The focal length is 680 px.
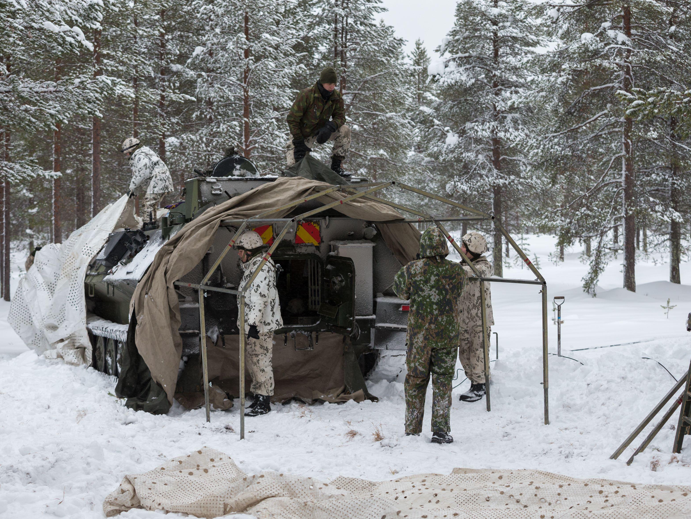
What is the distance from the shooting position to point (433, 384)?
6644mm

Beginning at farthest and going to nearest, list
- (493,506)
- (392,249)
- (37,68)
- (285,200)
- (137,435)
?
(37,68), (392,249), (285,200), (137,435), (493,506)

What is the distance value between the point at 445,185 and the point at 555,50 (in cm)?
1030

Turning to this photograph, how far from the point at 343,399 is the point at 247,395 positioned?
117 cm

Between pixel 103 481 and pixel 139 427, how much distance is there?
70.7 inches

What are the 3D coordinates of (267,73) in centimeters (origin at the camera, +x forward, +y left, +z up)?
(2028, 234, 554)

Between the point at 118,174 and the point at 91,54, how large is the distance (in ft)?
22.5

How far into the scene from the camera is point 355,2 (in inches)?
868

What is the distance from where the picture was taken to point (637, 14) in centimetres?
1767

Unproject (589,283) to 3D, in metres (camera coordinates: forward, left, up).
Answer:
(17.77, -6.40, -0.63)

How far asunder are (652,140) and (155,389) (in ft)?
48.1

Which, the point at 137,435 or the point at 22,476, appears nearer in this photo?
the point at 22,476

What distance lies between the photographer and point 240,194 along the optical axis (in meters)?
8.61

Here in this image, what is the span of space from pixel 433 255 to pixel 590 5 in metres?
13.6

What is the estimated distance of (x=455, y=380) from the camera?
9.11 m

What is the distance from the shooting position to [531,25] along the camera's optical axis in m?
22.3

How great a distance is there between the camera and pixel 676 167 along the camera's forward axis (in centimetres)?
2022

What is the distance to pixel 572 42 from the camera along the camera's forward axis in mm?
17659

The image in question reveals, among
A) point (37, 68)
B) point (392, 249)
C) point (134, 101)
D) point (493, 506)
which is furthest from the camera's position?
point (134, 101)

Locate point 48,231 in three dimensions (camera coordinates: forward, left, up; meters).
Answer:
(35.67, 15.56, 1.49)

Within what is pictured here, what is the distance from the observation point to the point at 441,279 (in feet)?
21.1

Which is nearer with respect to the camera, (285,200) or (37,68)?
(285,200)

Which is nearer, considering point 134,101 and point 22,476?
point 22,476
